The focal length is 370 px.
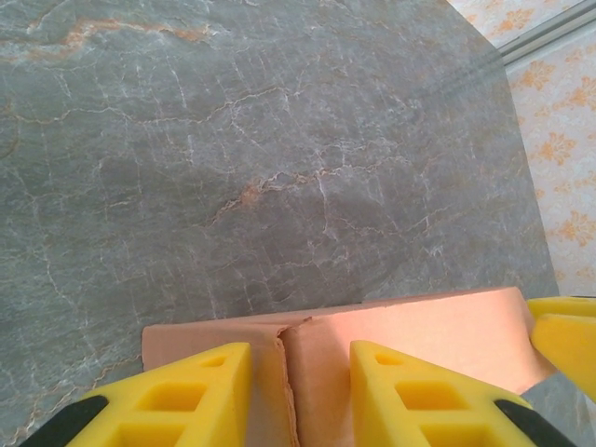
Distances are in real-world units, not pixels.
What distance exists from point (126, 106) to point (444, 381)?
0.179 metres

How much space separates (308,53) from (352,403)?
263 millimetres

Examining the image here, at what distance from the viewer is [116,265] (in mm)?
160

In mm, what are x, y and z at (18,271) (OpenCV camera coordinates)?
(-104, 18, 137)

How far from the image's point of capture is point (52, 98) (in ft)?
0.517

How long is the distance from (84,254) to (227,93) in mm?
125

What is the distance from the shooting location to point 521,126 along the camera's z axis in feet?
2.188

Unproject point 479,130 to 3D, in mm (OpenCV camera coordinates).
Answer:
(249, -125, 487)

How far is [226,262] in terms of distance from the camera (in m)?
0.196

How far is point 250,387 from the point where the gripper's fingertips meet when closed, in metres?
0.014

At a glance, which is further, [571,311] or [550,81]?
[550,81]

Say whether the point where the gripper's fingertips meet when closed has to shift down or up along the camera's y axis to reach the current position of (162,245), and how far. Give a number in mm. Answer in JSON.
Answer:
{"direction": "up", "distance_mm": 25}

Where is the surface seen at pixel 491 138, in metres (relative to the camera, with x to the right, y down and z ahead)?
(0.278, -0.121, 0.511)

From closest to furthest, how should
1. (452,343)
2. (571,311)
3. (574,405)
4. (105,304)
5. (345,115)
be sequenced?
(452,343), (105,304), (571,311), (345,115), (574,405)

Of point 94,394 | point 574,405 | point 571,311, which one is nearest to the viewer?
point 94,394

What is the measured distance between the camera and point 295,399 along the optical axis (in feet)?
0.280

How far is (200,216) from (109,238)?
0.152ft

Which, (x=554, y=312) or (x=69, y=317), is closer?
(x=69, y=317)

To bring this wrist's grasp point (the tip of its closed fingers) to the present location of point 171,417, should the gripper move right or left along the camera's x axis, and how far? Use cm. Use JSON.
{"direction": "left", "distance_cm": 2.1}

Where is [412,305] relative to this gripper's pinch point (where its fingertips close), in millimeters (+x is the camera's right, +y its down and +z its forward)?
(38, -7, 28)

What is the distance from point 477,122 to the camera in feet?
1.606

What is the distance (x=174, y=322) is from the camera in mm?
170

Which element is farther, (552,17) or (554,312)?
(552,17)

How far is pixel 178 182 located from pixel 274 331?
123 millimetres

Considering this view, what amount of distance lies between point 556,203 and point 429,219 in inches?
16.30

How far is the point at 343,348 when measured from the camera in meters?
0.098

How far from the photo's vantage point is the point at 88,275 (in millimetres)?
152
